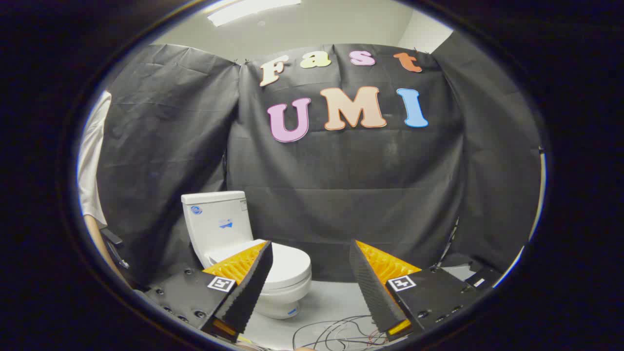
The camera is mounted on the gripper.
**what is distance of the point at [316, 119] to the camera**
Estimated at 87.7 centimetres.

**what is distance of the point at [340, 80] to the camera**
Approximately 80.6 centimetres.

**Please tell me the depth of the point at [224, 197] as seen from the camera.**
I'd say 71.5 centimetres.

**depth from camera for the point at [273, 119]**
Close to 96.4 centimetres.

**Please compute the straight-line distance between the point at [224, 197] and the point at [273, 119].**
Around 64.2 centimetres.

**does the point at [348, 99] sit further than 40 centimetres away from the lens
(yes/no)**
Yes

